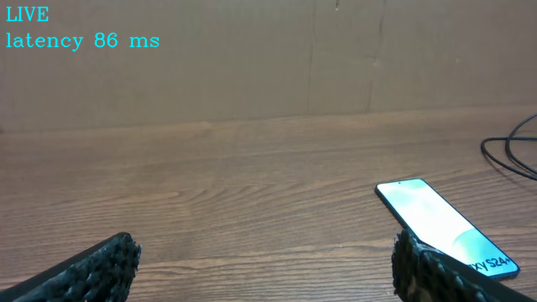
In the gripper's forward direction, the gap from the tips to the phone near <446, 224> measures 0.176 meters.
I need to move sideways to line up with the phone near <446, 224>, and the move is 0.208 meters right.
